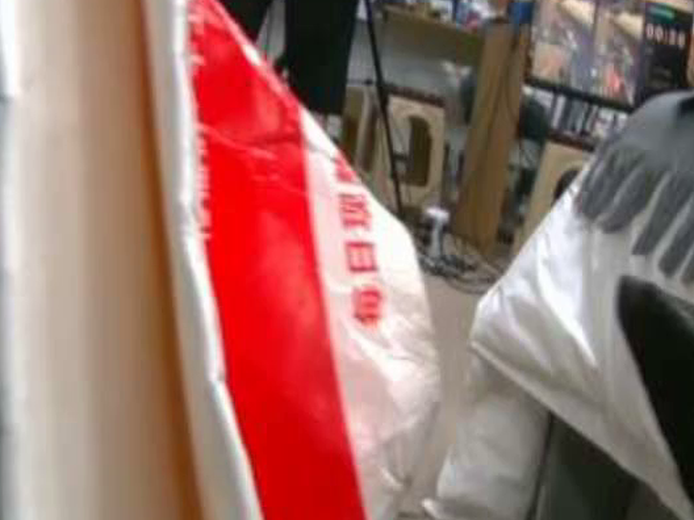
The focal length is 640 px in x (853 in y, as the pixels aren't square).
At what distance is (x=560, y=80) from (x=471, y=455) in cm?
157.4

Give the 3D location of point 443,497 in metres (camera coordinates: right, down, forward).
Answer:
(0.145, 0.265, 0.944)

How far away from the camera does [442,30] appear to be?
3022 mm

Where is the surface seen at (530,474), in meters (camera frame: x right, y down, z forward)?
(0.260, 0.228, 0.899)

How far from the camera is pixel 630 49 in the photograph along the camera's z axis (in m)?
2.23

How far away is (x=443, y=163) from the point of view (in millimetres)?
2866

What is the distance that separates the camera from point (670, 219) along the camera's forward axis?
2.226 feet

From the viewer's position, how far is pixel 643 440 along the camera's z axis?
679mm

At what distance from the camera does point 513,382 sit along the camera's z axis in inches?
34.13

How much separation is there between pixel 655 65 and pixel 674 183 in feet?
5.73

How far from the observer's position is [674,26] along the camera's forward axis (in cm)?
223.0

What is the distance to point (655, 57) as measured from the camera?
223.0 cm

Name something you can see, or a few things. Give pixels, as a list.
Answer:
- cup (276,363)

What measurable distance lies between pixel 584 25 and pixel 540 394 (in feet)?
5.53
